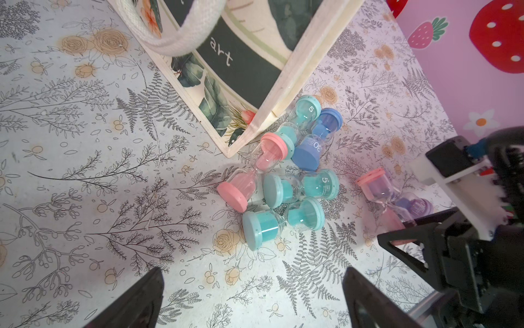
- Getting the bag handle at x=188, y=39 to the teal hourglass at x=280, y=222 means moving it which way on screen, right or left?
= right
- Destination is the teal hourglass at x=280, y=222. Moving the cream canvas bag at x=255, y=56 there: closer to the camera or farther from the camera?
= farther
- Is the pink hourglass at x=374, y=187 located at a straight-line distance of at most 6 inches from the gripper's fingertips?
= No.
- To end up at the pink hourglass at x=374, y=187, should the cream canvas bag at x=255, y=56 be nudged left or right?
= right
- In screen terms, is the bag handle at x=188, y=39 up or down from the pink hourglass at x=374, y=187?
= up
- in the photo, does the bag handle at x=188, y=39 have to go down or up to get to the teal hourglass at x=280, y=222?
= down
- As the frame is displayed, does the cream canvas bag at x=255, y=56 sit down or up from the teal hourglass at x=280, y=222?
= up
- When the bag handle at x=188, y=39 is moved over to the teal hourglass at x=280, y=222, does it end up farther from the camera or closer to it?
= farther
